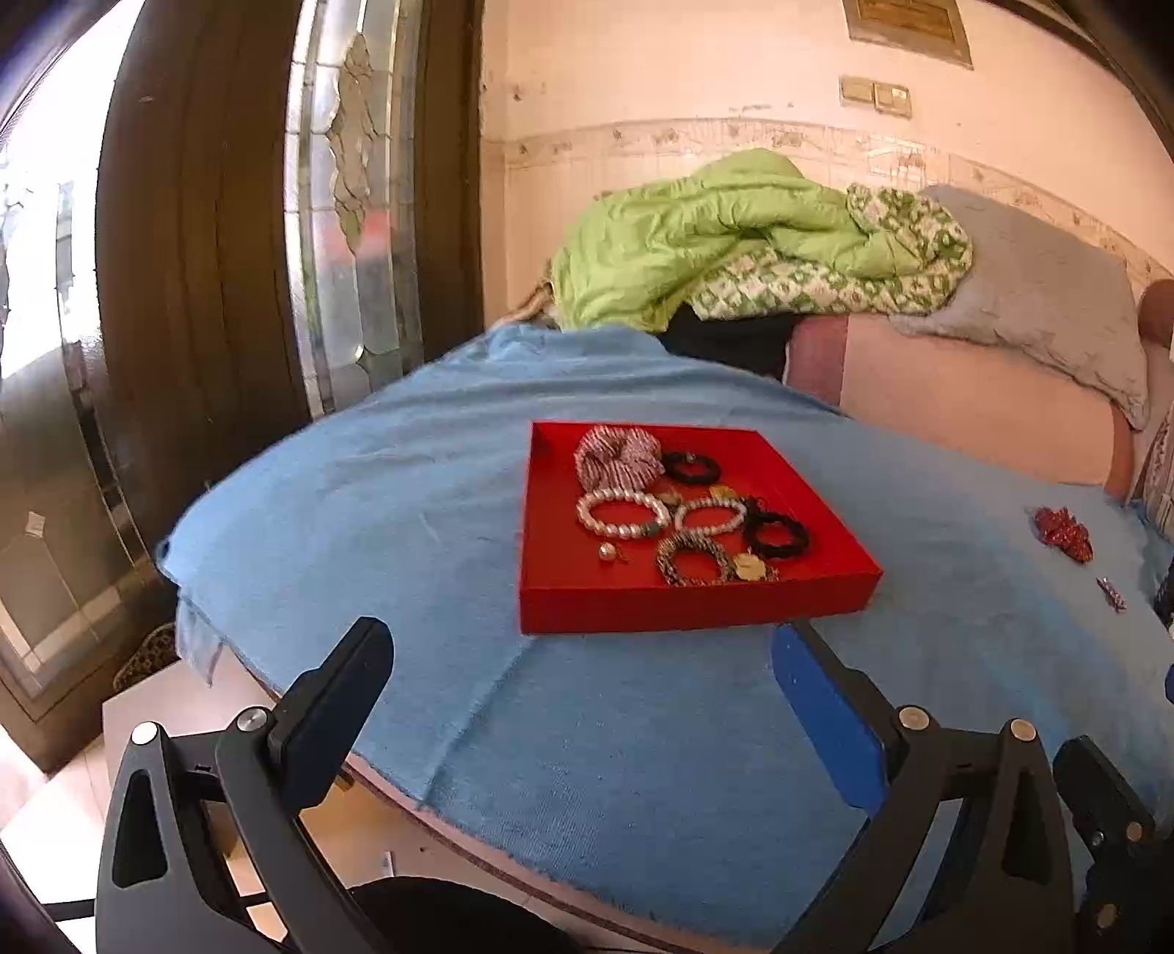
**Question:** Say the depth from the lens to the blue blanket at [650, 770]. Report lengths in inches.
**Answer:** It's roughly 7.1 in from the lens.

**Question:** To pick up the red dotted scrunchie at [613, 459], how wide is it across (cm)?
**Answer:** I'd estimate 7.5 cm.

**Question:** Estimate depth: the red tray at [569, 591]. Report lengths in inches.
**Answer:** It's roughly 9.2 in from the lens.

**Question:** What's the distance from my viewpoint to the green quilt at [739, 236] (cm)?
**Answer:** The green quilt at [739, 236] sits about 73.0 cm away.

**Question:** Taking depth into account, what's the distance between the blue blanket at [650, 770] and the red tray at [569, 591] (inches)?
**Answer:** The distance is about 4.0 in.

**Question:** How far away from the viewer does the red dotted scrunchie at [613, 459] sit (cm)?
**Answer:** It's about 39.8 cm away.

